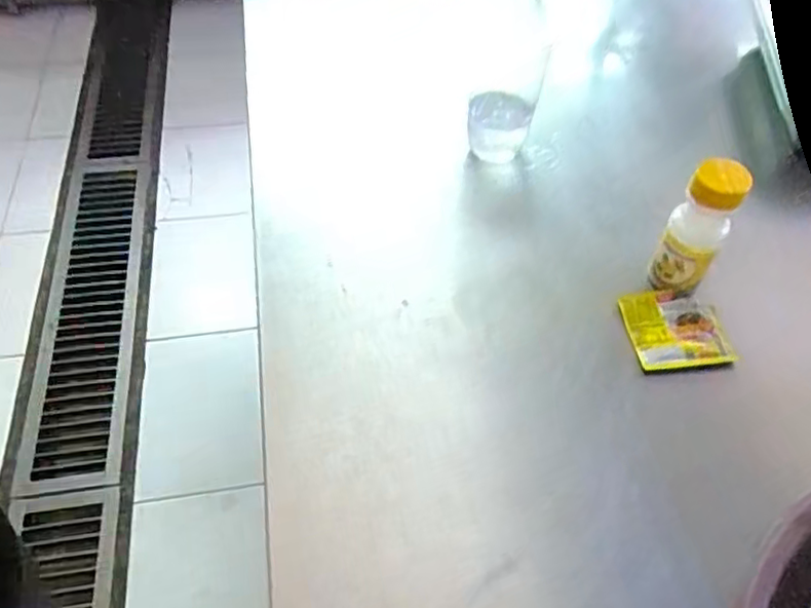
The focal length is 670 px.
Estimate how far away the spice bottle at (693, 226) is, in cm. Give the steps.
Edges: (735, 159), (662, 290)
Real span ≈ 12.9 cm
Span in the image = √((735 − 662)² + (290 − 159)²) = 150 px
Distance from the camera = focal length × real span / span in the image = 670 × 12.9 / 150 = 57.6 cm
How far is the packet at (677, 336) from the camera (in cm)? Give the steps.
Edges: (617, 301), (736, 359)
Real span ≈ 11.8 cm
Span in the image = √((736 − 617)² + (359 − 301)²) = 132 px
Distance from the camera = focal length × real span / span in the image = 670 × 11.8 / 132 = 59.9 cm
